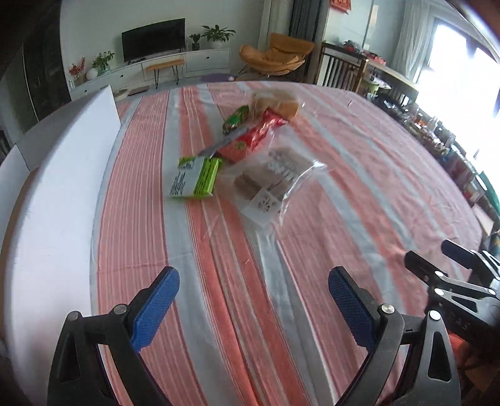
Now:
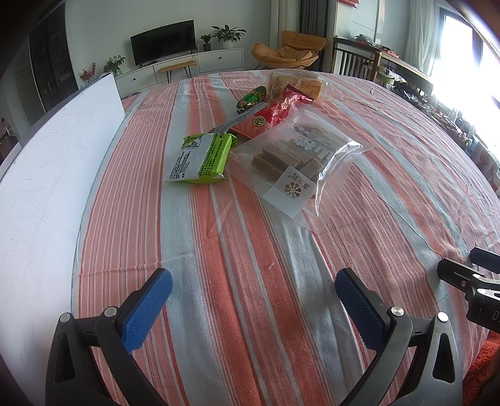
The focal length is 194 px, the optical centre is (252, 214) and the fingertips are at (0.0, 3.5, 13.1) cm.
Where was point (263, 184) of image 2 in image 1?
[242, 201]
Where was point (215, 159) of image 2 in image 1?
[206, 181]
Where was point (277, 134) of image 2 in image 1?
[254, 160]
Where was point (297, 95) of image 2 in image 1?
[275, 118]
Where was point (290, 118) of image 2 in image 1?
[266, 144]
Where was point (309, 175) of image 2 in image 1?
[277, 195]
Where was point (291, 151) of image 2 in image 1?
[264, 174]
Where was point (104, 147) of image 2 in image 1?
[105, 158]
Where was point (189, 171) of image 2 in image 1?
[185, 189]
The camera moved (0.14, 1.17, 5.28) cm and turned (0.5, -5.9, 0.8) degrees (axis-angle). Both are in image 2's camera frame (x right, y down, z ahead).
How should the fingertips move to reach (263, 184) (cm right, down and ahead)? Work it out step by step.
In image 1: (242, 201)
Lens distortion: small
With the camera's turn undone = (242, 201) rotated by (-0.5, 5.9, -0.8) degrees = (262, 203)
Shift in y = 203 - 184 = 19 px
Pixels from centre = 203 - 214 = -11 px
Depth = (focal length * move down - pixels from centre * move ahead) / shift = (194 * 1.17 - (-11) * 5.28) / 19 = (226.98 - (-58.08)) / 19 = 285.06 / 19 = 15.0 cm
Right of the camera = (x - centre x) * depth / focal length = (263 - 252) * 15.0 / 194 = 0.9 cm
Down from the camera = (y - centre y) * depth / focal length = (184 - 214) * 15.0 / 194 = -2.3 cm
Offset = (right, down, depth) - fingertips = (0.9, -2.3, 15.0) - (0.0, 3.5, 13.1) = (0.9, -5.8, 1.9) cm
Between the fingers? no
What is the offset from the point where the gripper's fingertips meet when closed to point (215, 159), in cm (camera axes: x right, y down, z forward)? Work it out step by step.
In image 1: (206, 181)
Lens distortion: small
With the camera's turn undone = (206, 181) rotated by (-0.5, 5.9, -0.8) degrees = (226, 184)
Shift in y = 184 - 159 = 25 px
Pixels from centre = 184 - 214 = -30 px
Depth = (focal length * move down - pixels from centre * move ahead) / shift = (194 * 1.17 - (-30) * 5.28) / 25 = (226.98 - (-158.4)) / 25 = 385.38 / 25 = 15.4 cm
Right of the camera ~ -3.1 cm
Down from the camera ~ -4.6 cm
Offset = (right, down, depth) - fingertips = (-3.1, -4.6, 15.4) - (0.0, 3.5, 13.1) = (-3.1, -8.1, 2.3) cm
Between the fingers? no
